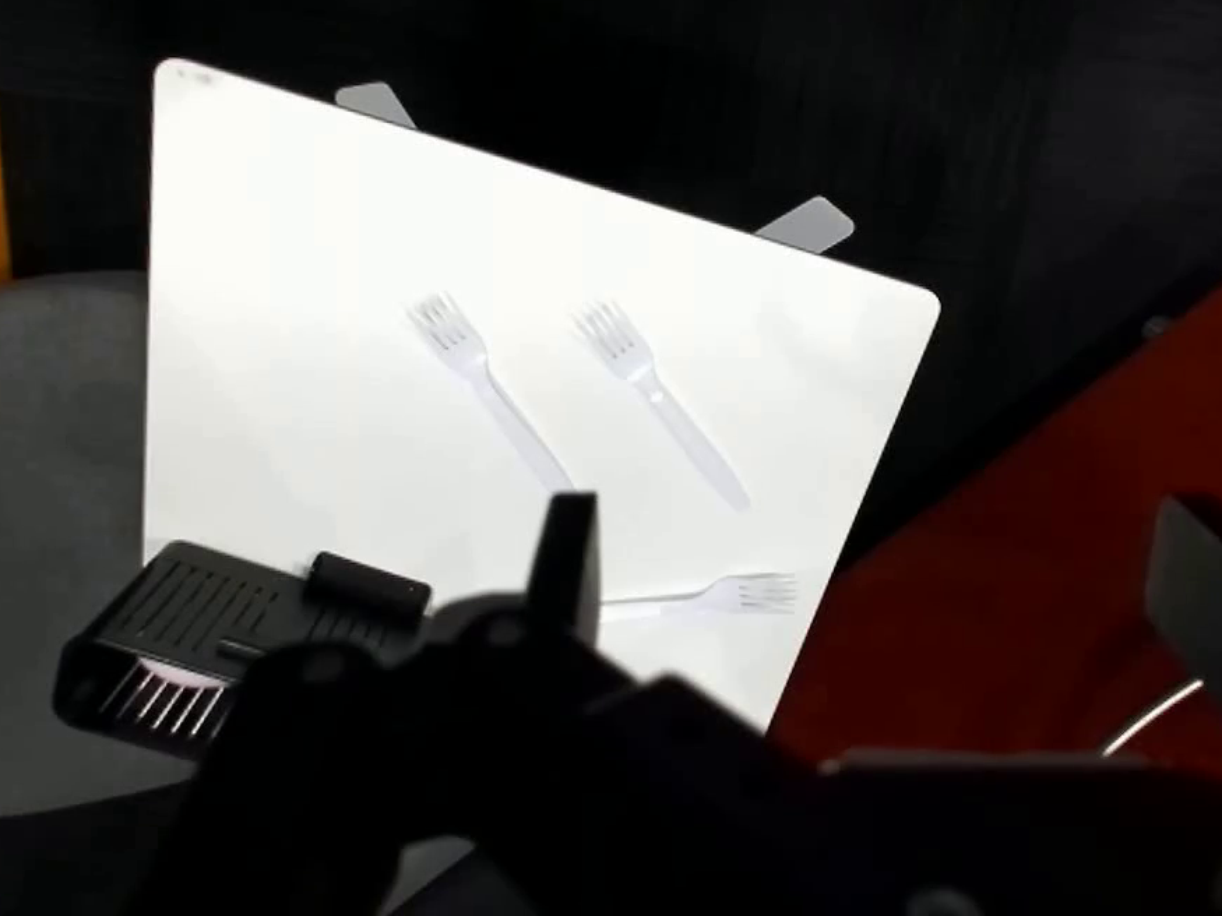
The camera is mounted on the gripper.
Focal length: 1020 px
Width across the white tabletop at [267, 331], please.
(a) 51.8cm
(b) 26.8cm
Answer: b
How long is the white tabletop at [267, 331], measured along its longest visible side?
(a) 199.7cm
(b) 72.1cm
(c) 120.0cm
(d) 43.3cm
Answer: d
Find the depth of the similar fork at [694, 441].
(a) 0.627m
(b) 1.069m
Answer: a
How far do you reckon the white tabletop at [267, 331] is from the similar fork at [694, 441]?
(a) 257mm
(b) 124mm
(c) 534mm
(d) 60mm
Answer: a
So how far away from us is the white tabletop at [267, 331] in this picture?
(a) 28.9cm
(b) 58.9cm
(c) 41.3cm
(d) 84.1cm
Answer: b
